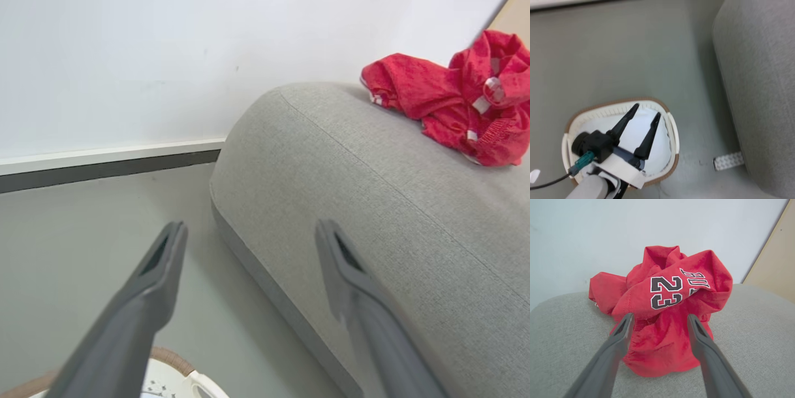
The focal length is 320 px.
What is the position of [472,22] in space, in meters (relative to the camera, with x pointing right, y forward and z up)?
(0.820, 1.284, 0.698)

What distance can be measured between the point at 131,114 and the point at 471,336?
0.615 metres

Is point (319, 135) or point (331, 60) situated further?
point (331, 60)

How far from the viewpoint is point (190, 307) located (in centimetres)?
52.0

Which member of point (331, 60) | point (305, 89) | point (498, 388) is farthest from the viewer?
point (331, 60)

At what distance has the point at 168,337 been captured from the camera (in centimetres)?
46.8

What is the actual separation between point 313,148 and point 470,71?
22.2 centimetres

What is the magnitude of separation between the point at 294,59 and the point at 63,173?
577 millimetres

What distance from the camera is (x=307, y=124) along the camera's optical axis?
434mm

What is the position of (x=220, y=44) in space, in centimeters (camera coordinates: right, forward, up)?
(-8.8, 62.5, 30.4)

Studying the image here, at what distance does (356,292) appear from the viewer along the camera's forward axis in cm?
7.7

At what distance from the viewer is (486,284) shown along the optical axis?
0.323 m

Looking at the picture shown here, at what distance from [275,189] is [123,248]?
29.9cm

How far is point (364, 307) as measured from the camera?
73 mm

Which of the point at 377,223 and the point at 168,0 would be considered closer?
the point at 377,223

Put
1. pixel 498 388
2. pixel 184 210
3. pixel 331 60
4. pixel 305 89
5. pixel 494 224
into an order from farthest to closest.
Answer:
pixel 331 60 → pixel 184 210 → pixel 305 89 → pixel 494 224 → pixel 498 388

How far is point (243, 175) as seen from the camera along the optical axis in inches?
19.38

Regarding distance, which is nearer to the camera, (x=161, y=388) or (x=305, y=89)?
(x=161, y=388)

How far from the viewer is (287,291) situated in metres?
0.475

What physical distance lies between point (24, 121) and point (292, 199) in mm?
442

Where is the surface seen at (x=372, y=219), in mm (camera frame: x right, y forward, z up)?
(124, 374, -23)

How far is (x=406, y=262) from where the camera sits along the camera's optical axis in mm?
353

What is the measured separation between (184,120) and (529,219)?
2.015ft
